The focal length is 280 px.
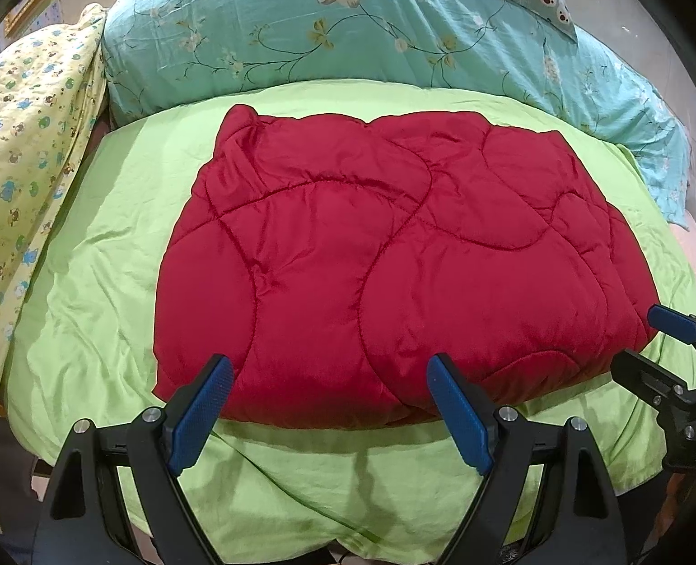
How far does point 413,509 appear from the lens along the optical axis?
0.163 metres

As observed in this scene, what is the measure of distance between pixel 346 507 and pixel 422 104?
600 millimetres

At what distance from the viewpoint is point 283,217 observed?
18.2 centimetres

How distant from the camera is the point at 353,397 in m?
0.141

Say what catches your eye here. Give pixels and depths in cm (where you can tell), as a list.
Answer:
- teal floral duvet (388,44): 39.4 cm
- yellow patterned blanket (31,157)
- red quilted garment (388,266): 16.4 cm
- green sheet (100,301): 23.6 cm

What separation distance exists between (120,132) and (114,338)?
0.538 meters

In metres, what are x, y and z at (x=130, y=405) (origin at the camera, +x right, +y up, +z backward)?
(-0.193, -0.112, -0.175)

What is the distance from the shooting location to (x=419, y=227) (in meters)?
0.180

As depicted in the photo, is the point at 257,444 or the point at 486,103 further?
the point at 486,103

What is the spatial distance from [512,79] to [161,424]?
761 mm

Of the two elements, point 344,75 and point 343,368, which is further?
point 344,75

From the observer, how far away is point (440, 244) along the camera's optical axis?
0.563ft

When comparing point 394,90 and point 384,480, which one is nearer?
point 384,480

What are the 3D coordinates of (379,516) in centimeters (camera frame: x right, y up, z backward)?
(2.9, -18.6, -16.2)

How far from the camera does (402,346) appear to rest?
0.462 ft

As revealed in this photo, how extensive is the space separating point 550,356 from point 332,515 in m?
0.199

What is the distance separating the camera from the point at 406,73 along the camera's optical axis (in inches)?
17.75

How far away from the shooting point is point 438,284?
0.156 m
